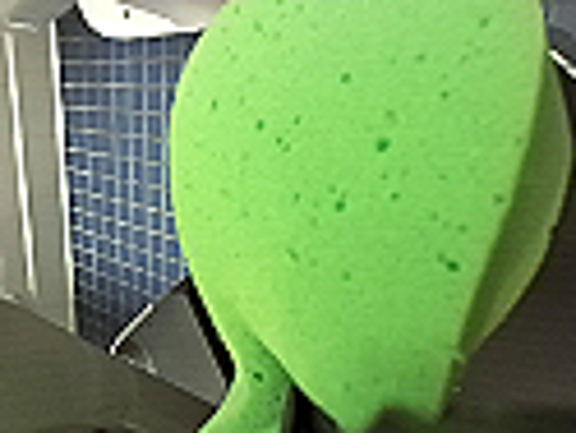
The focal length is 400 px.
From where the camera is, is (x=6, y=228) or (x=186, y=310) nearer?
(x=186, y=310)

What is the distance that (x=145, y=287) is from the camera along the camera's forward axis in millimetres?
978

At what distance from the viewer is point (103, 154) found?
97.2 cm

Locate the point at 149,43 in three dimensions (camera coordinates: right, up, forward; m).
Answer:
(-0.290, 0.363, 0.830)

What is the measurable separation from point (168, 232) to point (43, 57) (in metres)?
0.568

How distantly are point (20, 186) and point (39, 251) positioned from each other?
0.599 feet

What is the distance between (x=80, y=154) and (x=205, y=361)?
775 mm

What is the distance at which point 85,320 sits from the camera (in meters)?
1.144

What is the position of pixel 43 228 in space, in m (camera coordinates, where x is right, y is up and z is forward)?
(-0.667, -0.031, 1.059)

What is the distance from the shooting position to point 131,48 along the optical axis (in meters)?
0.861

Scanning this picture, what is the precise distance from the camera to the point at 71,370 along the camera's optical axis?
0.708ft

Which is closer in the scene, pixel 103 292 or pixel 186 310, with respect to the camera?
pixel 186 310

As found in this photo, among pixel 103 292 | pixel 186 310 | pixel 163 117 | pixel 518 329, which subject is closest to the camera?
pixel 518 329

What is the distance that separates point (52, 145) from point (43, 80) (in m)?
0.164

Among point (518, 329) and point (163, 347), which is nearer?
point (518, 329)

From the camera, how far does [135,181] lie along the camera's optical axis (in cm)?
92.6

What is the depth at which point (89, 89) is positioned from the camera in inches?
37.70

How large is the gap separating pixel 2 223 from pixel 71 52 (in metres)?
0.460

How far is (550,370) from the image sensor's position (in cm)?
27.7

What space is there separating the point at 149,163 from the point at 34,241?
43.9 cm

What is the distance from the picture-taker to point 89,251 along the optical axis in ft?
3.518

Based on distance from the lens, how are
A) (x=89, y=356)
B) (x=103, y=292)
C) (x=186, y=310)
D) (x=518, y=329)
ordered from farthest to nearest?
(x=103, y=292), (x=186, y=310), (x=518, y=329), (x=89, y=356)

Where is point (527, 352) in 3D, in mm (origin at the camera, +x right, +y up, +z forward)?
(164, -93, 283)
